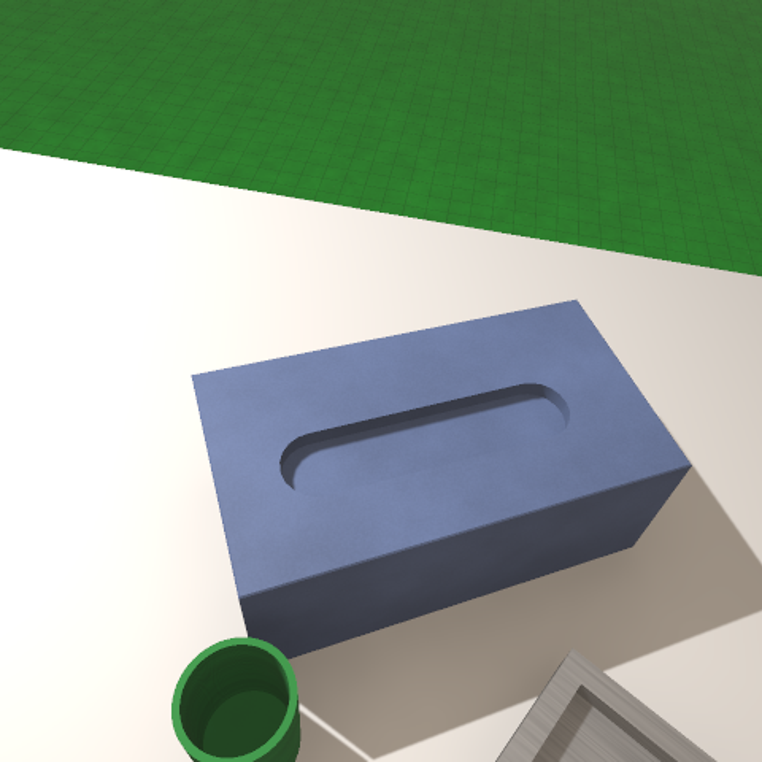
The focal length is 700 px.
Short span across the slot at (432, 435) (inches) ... 0.9 inches
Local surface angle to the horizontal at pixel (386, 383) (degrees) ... 0°
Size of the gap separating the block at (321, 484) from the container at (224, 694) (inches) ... 0.2 inches
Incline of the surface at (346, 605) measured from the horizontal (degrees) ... 90°
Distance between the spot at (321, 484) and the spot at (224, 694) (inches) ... 2.8 inches
